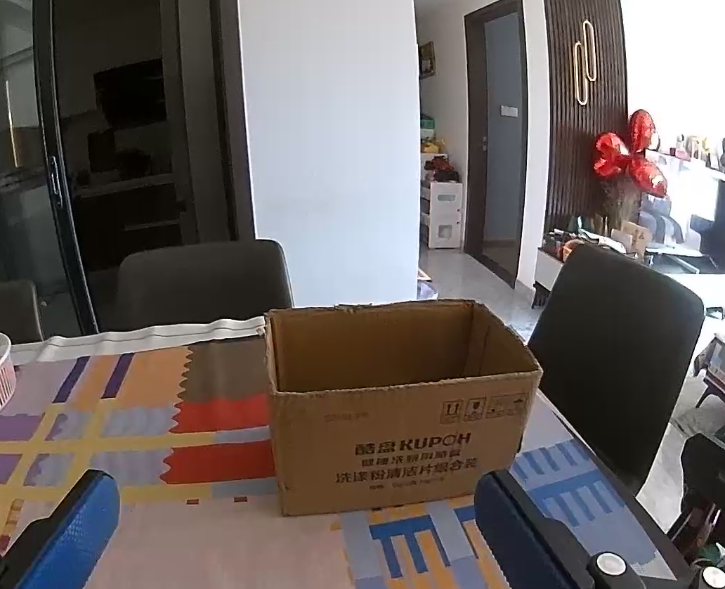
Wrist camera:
Which one's further back, the spot at 12,183 or the spot at 466,149? The spot at 466,149.
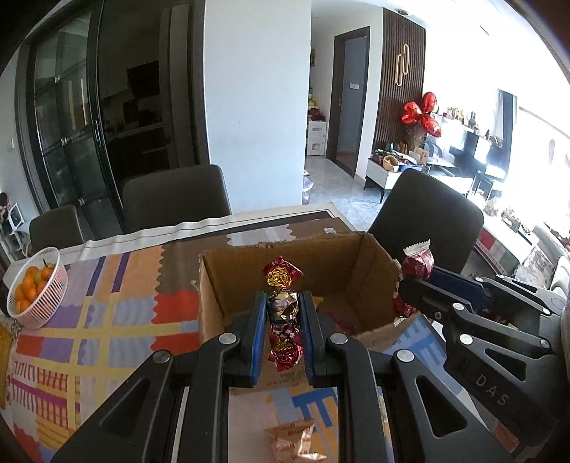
Which one's further back, the spot at 278,76 or the spot at 379,132? The spot at 379,132.
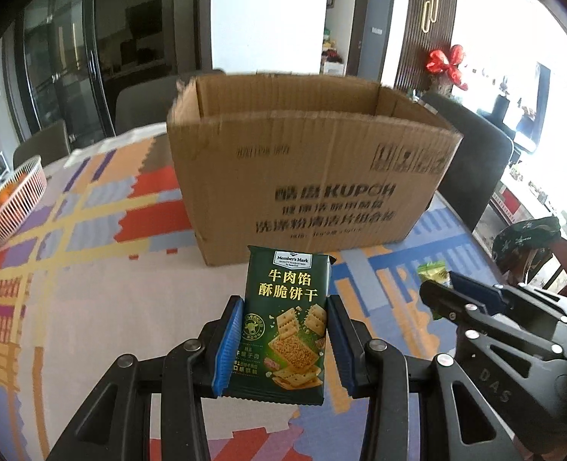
Which one's further back, the spot at 351,199 or the spot at 134,91? The spot at 134,91.
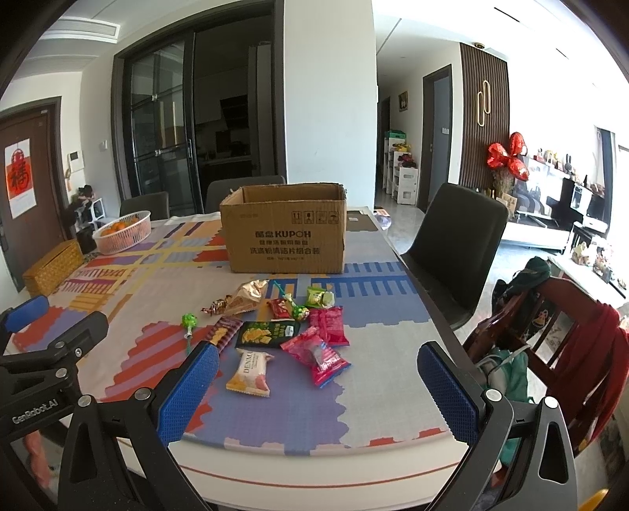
Which one's further back, the spot at 266,400 or the spot at 339,83? The spot at 339,83.
